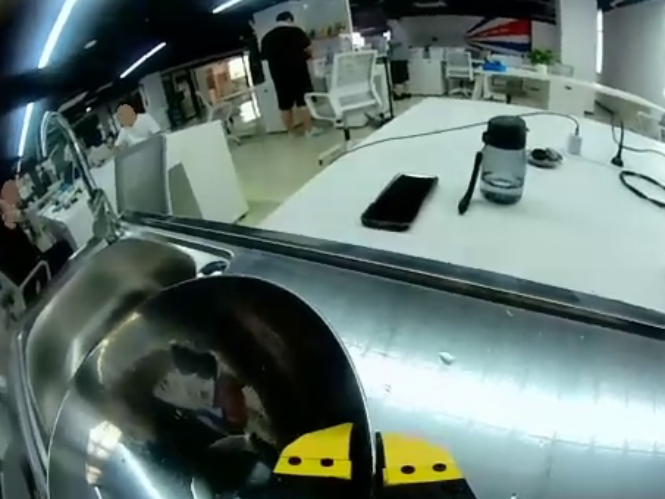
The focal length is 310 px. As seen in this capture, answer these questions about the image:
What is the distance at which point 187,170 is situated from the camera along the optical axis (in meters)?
1.731

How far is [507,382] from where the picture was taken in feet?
0.558

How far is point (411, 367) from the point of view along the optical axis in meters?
0.200

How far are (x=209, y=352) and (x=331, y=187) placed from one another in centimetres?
43.2

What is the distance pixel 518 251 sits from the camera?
1.090ft

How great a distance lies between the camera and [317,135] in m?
3.648

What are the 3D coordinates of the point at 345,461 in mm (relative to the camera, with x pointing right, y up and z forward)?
(2, -60, 74)

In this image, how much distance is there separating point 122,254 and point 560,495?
74.2cm

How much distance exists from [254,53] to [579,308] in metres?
5.460

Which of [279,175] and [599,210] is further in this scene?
[279,175]

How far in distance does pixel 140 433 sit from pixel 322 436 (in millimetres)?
152

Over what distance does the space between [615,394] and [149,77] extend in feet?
20.728

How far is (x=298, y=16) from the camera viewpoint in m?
3.470

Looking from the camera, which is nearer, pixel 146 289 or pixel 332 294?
pixel 332 294

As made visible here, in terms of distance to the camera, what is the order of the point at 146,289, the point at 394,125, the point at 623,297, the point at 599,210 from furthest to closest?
the point at 394,125
the point at 146,289
the point at 599,210
the point at 623,297

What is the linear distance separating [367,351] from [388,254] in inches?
4.30

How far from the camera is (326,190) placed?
56.1cm

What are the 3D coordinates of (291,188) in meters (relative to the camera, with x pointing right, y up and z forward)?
(-0.341, 0.499, 2.502)

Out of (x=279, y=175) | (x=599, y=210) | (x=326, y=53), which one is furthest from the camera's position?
(x=326, y=53)

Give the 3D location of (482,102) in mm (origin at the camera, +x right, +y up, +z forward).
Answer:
(559, 594, 1014)

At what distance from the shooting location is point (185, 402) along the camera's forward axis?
0.172 meters

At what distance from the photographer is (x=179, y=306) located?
0.601ft

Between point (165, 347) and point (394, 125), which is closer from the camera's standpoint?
point (165, 347)
